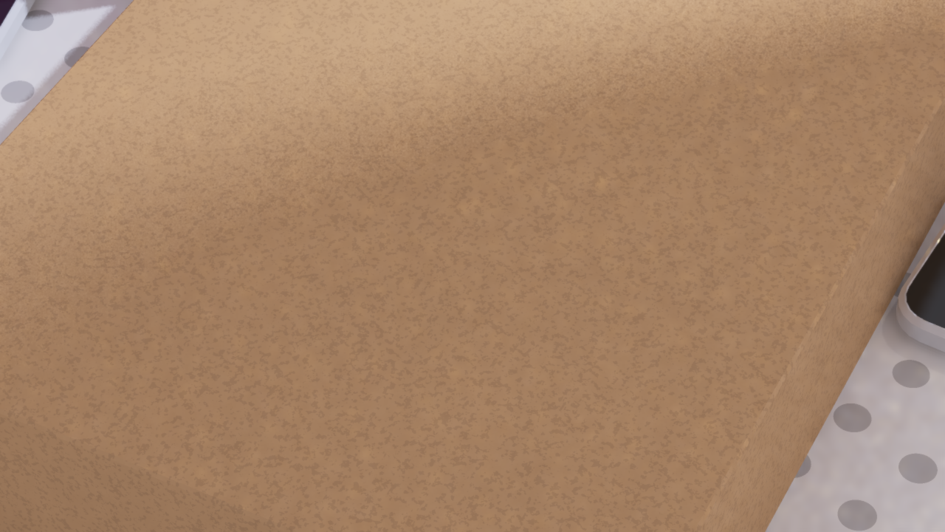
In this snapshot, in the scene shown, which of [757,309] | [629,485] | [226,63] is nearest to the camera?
[629,485]

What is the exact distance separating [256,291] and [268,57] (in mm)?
85

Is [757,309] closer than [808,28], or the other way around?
[757,309]

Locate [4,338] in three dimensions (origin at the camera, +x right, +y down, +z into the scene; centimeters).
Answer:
(-11.2, 1.7, 61.0)

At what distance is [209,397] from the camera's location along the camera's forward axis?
0.597 metres

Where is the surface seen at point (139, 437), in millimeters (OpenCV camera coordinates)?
(-77, 39, 589)

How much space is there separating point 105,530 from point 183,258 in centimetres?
7.0

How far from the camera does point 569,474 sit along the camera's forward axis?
580 millimetres

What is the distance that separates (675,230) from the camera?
0.633 meters

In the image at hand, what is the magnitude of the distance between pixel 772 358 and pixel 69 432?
6.51 inches

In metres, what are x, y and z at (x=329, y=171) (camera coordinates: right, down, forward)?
(-0.036, -0.024, 0.649)

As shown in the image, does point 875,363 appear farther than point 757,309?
Yes

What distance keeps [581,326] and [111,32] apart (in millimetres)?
164

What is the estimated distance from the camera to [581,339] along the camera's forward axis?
0.608 m

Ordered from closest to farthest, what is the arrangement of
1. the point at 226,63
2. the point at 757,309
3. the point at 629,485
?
the point at 629,485 < the point at 757,309 < the point at 226,63

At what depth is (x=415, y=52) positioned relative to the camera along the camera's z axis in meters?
0.680

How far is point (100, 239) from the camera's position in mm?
633

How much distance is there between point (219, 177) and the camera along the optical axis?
64.7 centimetres

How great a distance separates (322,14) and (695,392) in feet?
0.539

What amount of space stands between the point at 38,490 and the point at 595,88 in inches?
7.04

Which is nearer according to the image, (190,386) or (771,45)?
(190,386)

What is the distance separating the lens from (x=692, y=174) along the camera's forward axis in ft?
2.121

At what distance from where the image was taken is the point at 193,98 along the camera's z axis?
66.8 centimetres
